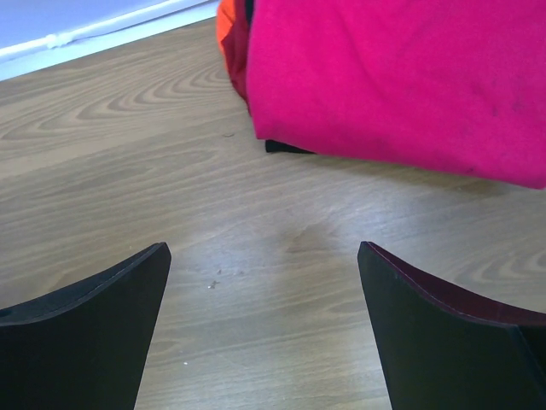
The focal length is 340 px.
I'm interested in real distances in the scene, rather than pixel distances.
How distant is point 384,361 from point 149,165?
28.4 centimetres

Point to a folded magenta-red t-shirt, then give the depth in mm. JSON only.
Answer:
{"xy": [401, 77], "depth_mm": 234}

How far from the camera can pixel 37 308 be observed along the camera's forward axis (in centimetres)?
8.0

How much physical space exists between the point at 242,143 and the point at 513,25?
223 mm

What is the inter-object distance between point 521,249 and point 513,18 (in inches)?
6.98

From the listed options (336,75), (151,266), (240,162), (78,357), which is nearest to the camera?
(78,357)

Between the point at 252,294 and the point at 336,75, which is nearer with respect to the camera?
the point at 336,75

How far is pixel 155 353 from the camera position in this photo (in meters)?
0.310

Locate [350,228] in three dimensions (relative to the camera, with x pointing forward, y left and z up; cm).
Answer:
(29.8, -6.7, -1.9)

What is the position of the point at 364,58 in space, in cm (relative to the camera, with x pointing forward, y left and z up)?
(23.8, -6.4, 10.6)

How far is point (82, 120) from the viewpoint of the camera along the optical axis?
0.346 metres

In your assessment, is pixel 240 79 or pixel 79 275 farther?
pixel 79 275

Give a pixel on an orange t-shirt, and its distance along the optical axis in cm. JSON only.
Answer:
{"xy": [229, 26], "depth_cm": 31.0}

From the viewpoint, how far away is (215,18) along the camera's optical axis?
338 millimetres

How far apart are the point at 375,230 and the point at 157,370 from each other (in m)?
0.238

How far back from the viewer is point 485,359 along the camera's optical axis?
0.060 m

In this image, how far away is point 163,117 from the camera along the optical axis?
33.4cm

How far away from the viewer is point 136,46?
346 millimetres

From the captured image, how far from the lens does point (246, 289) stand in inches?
12.01
